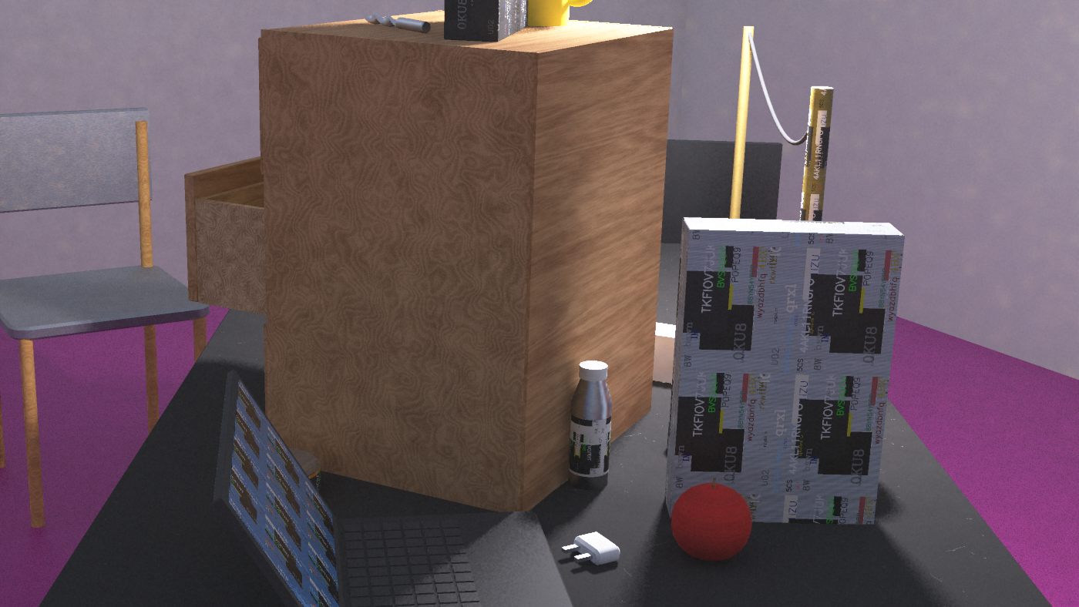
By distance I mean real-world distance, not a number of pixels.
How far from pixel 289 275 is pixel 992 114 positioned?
3531mm

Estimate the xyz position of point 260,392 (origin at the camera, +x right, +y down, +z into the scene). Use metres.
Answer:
(-0.350, 0.111, 1.775)

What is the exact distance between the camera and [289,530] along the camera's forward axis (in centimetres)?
119.1

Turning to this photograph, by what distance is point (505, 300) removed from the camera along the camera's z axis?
1.392m

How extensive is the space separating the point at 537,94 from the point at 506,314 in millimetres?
219

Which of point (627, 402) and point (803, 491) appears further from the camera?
point (627, 402)

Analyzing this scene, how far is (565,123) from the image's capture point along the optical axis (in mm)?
1398

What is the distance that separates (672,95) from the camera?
19.180ft

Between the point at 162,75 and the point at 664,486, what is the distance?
11.751 feet

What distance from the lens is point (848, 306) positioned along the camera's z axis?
4.560 feet

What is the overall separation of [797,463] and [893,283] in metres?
0.206

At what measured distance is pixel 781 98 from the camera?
536.1 cm

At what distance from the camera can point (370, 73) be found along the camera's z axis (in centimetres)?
139.8

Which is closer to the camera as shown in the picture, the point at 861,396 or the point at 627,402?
the point at 861,396

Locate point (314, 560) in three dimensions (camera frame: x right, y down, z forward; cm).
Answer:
(-19.3, 22.0, 121.6)

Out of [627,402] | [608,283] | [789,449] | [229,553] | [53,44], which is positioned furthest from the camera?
[53,44]

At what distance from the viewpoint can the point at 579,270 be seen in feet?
4.875

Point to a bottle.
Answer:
(590, 428)
